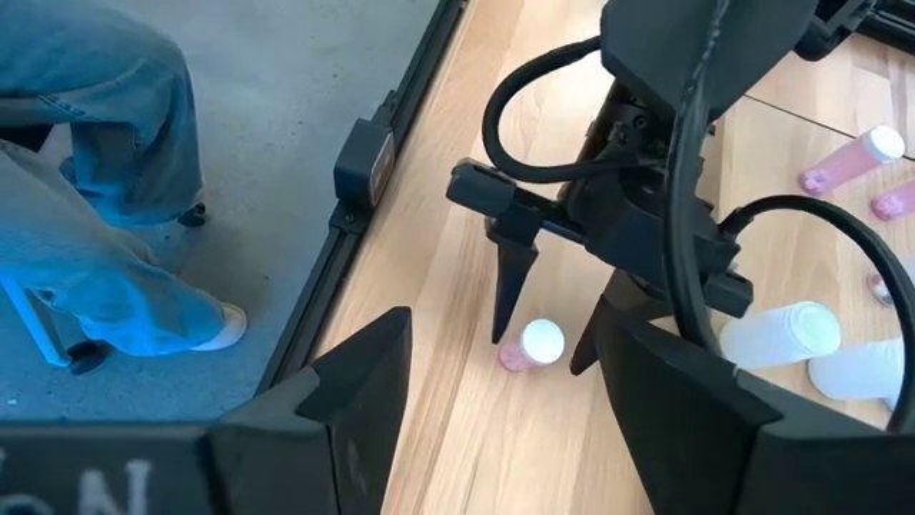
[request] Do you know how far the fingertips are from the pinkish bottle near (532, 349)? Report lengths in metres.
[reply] ~0.173 m
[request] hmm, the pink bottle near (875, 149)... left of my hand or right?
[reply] Right
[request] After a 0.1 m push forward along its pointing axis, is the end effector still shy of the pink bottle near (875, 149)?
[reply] Yes
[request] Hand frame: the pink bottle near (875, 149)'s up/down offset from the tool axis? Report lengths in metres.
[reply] Up: 0.013 m
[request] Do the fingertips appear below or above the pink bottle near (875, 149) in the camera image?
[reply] Below
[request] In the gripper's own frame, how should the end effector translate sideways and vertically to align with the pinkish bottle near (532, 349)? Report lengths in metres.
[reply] Right: 0.035 m, down: 0.091 m
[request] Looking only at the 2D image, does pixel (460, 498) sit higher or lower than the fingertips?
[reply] Lower
